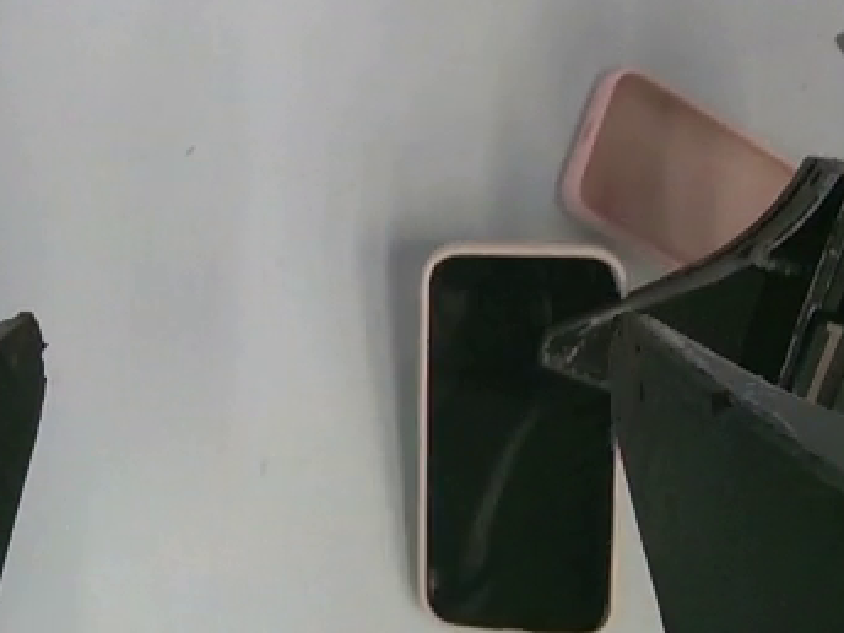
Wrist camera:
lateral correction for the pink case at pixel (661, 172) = right
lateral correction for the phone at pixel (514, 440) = right
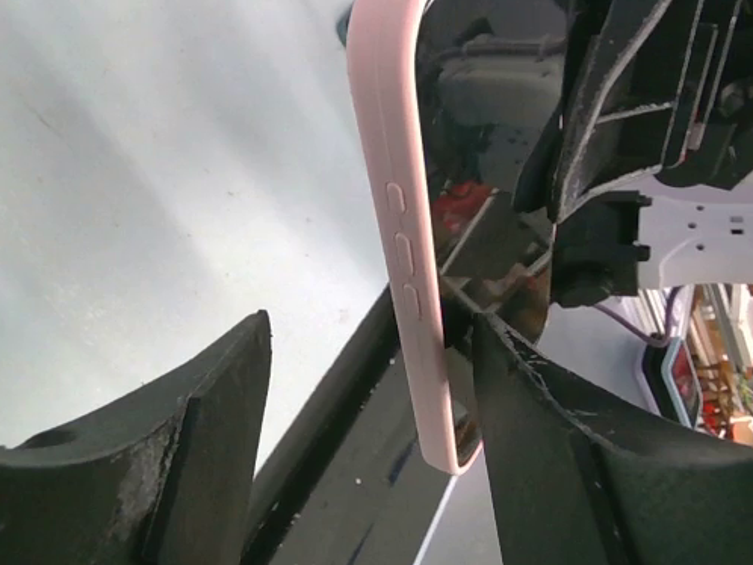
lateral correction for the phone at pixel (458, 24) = right
